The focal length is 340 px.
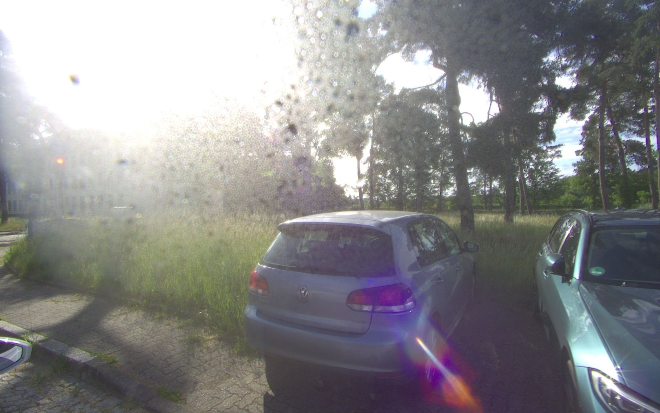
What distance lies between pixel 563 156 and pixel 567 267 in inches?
2006

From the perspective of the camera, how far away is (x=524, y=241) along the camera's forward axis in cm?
1091

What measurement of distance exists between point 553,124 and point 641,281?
724 cm

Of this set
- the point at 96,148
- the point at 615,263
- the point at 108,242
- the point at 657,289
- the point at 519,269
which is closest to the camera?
the point at 615,263

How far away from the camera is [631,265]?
3300 mm

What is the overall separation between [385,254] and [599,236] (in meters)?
1.86

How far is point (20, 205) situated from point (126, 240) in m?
90.8

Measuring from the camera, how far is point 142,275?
18.9 feet

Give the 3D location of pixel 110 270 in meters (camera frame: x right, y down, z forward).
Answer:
(-3.95, 1.00, 6.07)

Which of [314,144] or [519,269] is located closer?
[519,269]

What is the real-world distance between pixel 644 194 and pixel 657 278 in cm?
8657

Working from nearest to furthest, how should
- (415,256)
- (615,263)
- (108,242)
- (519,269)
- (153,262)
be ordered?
1. (415,256)
2. (615,263)
3. (519,269)
4. (153,262)
5. (108,242)

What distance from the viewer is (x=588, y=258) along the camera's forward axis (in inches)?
107

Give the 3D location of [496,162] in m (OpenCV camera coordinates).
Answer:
(3.67, -1.07, 7.45)

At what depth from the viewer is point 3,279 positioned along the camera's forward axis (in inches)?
288

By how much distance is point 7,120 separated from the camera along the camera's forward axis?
25485 millimetres

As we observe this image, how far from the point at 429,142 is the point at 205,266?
4412cm

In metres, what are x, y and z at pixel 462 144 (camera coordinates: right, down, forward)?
(4.01, -2.00, 10.22)

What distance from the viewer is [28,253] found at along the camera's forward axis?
875 centimetres

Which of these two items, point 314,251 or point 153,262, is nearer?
point 314,251

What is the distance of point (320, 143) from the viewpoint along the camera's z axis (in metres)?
24.1

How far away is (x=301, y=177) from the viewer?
2392 centimetres

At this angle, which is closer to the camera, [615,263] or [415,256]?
[415,256]
